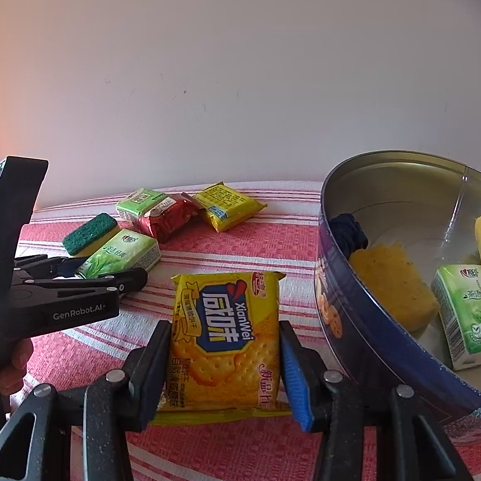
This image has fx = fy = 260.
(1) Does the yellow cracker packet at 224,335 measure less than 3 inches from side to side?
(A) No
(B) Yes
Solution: (B)
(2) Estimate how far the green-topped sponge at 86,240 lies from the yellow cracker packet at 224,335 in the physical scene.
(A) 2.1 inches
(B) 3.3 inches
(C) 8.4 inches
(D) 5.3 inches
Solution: (C)
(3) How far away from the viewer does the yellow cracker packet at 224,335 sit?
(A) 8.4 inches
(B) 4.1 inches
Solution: (B)
